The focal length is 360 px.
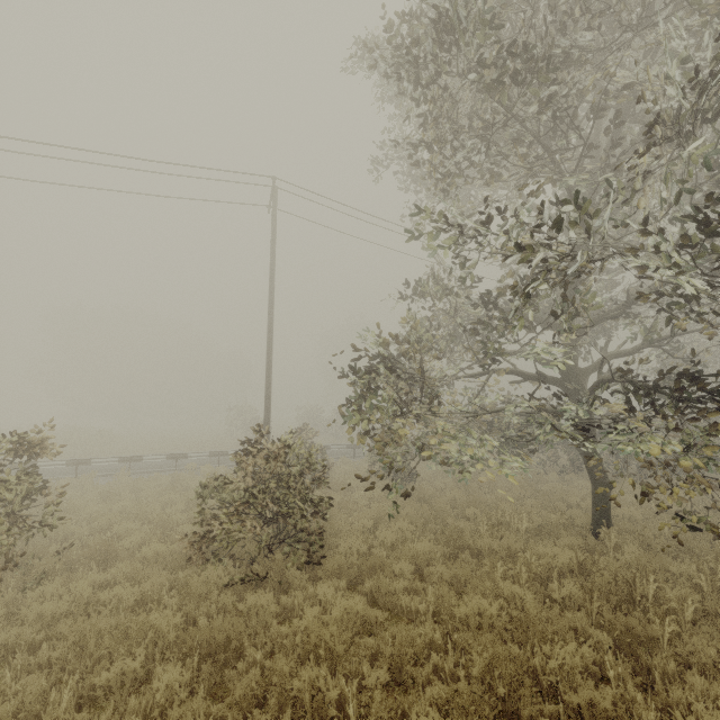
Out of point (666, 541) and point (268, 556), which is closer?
point (268, 556)

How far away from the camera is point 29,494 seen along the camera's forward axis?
6844mm

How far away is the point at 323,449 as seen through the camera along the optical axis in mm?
15453

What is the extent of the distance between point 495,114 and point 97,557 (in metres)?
11.7

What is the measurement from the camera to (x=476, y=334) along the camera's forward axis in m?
8.02

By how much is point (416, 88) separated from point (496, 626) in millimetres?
8421

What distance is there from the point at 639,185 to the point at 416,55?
3688mm

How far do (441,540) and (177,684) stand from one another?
651 centimetres

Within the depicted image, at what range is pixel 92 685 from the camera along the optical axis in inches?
169

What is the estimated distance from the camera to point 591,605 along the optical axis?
546cm

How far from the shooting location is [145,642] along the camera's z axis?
471 centimetres

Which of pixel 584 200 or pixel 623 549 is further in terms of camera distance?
pixel 623 549

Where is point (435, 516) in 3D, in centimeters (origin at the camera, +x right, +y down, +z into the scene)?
(214, 443, 1016)

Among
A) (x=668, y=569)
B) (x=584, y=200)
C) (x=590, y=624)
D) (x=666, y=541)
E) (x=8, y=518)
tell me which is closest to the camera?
(x=584, y=200)

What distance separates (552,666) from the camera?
430 centimetres

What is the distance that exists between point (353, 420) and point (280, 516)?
2334 millimetres

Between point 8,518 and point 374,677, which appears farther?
point 8,518

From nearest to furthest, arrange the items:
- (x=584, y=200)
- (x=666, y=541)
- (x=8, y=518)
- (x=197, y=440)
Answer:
(x=584, y=200) < (x=8, y=518) < (x=666, y=541) < (x=197, y=440)

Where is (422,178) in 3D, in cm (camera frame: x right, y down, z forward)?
(132, -384, 761)

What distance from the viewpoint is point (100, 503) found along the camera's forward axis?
11.8 metres

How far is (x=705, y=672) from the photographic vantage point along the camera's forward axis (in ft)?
14.7
